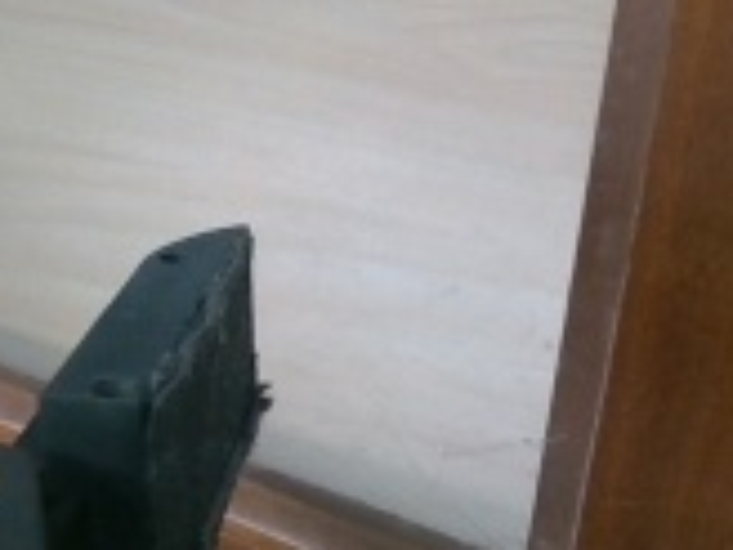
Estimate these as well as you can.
**Question:** What's the camera's distance to point [663, 87], in centimetres? Roughly is fine. Return JSON.
**Answer:** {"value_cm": 7}

**Question:** Let me know the depth of point [109, 346]. Answer in centimetres. Roughly is fine. Return JSON.
**Answer:** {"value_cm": 8}

**Question:** Measure point [109, 346] to point [623, 538], straight line. Answer in centimetres. Roughly is fine. Return JSON.
**Answer:** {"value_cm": 5}

